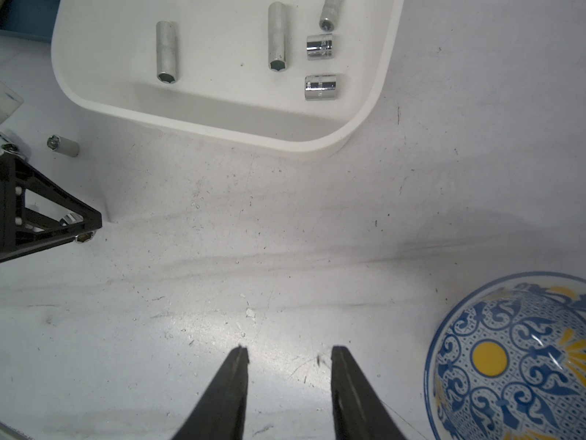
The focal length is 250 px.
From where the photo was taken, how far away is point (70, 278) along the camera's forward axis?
0.243 m

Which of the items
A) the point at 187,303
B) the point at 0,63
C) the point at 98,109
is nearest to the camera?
the point at 98,109

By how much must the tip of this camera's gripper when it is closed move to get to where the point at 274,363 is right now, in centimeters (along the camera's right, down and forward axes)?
(-1.5, 6.2, 11.3)

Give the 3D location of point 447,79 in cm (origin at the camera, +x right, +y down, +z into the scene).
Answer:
(12.6, -10.7, 20.2)

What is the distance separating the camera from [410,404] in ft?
0.625

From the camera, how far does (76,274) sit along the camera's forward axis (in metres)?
0.243

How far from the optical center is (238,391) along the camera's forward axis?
0.077m

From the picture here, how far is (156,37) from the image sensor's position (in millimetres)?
235

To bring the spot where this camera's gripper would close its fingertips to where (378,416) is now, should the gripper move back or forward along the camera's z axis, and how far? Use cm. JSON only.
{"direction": "back", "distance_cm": 3.2}

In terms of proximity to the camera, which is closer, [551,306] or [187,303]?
[551,306]

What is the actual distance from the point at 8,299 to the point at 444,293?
42.0 cm

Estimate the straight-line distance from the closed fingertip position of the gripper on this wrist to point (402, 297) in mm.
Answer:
134

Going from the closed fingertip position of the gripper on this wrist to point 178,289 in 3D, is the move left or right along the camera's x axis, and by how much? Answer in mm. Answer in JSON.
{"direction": "left", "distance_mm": 106}

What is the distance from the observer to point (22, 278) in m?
0.252

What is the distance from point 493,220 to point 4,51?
0.521 metres

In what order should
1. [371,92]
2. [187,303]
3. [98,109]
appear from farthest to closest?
[187,303] > [98,109] > [371,92]

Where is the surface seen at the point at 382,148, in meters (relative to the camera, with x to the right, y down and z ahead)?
(0.074, -0.056, 0.206)

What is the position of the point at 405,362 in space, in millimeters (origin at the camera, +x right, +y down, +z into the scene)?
(88, 103, 193)

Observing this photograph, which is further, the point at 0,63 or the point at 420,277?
the point at 0,63

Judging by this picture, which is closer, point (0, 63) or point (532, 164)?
point (532, 164)

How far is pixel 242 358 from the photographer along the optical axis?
0.294 ft

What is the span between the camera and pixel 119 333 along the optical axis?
0.760ft

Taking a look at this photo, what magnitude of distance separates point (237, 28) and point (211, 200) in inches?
6.00

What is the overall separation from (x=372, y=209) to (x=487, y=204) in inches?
3.38

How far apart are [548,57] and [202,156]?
0.292 m

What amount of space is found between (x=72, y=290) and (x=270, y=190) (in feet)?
0.719

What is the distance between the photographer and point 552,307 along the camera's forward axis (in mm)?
155
